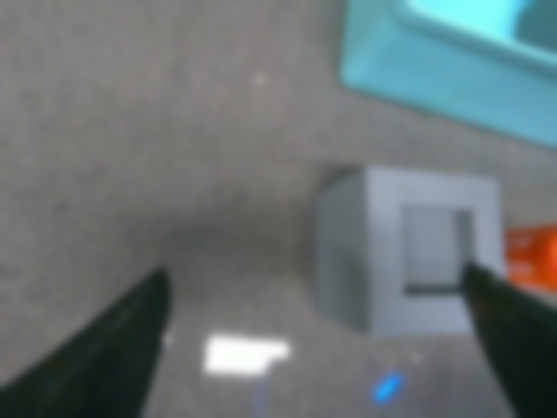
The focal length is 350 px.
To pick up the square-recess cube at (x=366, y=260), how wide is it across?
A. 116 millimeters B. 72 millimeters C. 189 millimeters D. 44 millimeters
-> A. 116 millimeters
